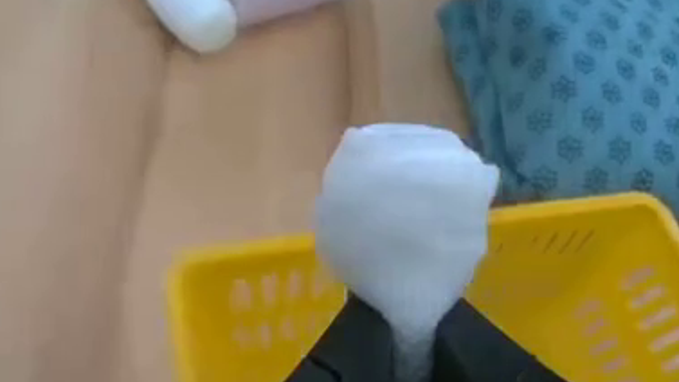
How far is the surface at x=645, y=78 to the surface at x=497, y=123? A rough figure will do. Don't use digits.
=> Six centimetres
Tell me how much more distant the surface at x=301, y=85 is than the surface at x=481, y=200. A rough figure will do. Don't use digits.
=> Seventeen centimetres
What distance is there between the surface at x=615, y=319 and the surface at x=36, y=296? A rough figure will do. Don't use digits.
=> Nineteen centimetres
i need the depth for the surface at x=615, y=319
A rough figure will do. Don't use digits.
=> Nineteen centimetres
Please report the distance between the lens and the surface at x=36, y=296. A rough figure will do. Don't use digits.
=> Nineteen centimetres
